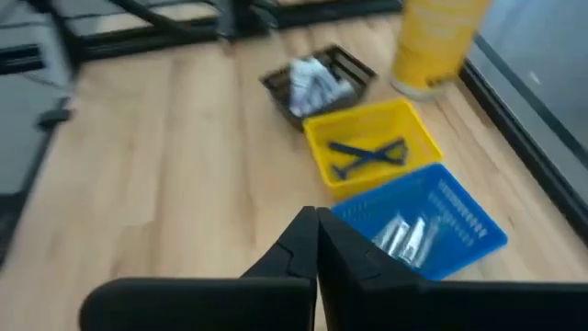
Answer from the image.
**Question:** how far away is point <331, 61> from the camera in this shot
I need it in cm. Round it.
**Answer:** 53 centimetres

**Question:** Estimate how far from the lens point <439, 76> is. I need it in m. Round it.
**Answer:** 0.46 metres

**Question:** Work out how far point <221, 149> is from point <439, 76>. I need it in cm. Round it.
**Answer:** 36 centimetres

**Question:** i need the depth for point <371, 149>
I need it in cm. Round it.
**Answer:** 44 centimetres

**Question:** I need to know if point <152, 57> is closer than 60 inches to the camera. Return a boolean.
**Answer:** true

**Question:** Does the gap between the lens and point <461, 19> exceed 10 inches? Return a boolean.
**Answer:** true

